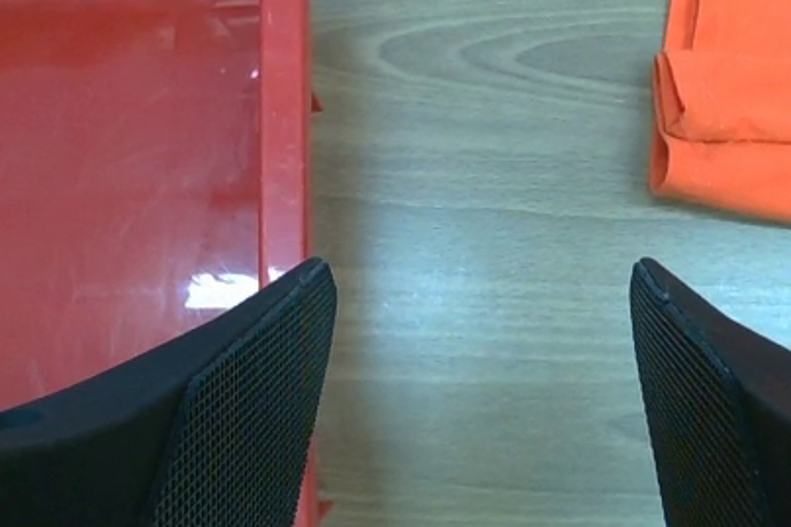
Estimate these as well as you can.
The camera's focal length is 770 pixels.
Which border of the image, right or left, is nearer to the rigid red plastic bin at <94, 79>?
Left.
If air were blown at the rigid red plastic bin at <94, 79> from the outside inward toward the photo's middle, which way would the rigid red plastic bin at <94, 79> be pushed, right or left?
Right.
